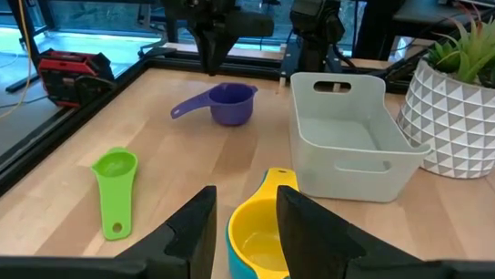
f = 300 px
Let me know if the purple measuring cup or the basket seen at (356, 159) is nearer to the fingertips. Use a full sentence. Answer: Of the purple measuring cup and the basket seen at (356, 159), the one with less distance to the fingertips is the basket.
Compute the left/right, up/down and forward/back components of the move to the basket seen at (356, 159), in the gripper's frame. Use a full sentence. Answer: Using the gripper's own axes, the move from the fingertips to the basket seen at (356, 159) is 5.3 inches to the right, 2.5 inches down and 7.5 inches forward.
